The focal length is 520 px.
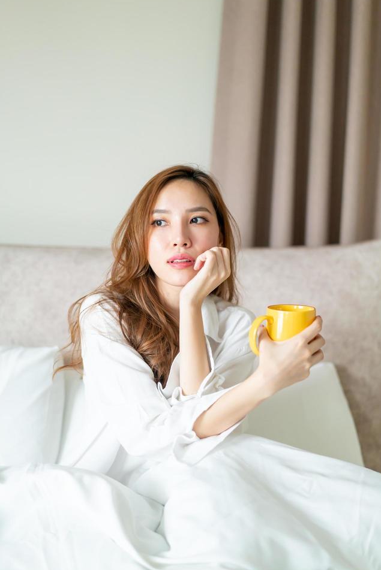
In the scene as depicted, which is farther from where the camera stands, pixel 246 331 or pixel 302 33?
pixel 302 33

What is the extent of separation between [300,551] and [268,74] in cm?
180

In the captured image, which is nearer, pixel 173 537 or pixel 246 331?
pixel 173 537

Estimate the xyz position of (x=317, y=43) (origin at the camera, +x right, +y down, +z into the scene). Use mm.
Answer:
(485, -926, 1989)

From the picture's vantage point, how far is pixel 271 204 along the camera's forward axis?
212cm

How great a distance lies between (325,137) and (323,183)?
0.18m

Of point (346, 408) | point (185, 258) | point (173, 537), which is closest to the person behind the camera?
point (173, 537)

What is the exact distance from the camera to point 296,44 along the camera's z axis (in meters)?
1.97

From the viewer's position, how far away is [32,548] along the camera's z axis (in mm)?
879

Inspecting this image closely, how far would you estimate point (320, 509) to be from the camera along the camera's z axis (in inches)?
38.8

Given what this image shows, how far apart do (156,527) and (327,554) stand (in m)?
0.35

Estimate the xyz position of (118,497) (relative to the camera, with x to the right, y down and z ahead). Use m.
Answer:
(-0.14, 0.40, 0.98)

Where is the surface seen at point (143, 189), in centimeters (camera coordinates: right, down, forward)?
(-12, -25, 139)

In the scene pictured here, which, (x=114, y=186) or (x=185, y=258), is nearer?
(x=185, y=258)

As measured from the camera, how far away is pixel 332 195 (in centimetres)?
216

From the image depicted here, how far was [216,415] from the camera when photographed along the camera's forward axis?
1.09m

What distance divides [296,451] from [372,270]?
2.96 ft

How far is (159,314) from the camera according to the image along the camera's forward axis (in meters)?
1.39

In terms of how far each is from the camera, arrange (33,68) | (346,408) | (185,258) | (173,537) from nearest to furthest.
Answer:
(173,537) < (185,258) < (346,408) < (33,68)

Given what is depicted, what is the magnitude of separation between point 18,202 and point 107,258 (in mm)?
478

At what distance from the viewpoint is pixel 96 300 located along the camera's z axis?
134 cm

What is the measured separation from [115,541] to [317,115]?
65.7 inches

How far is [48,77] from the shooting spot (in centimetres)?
200
